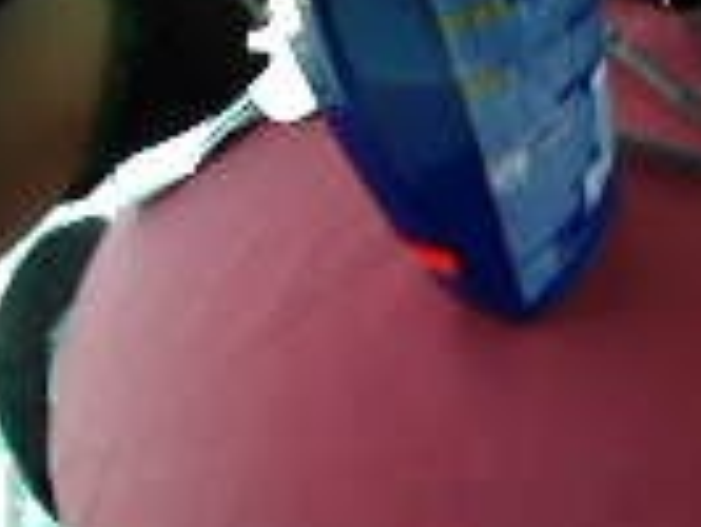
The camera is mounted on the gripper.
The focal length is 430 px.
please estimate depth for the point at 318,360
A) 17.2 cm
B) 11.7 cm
A
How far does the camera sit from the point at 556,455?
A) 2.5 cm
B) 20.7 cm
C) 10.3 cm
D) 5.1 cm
C
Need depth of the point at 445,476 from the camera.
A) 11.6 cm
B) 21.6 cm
A
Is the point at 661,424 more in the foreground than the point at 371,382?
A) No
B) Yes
B
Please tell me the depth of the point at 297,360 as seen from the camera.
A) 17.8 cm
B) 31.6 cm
A
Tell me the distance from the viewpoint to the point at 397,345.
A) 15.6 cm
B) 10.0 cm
A
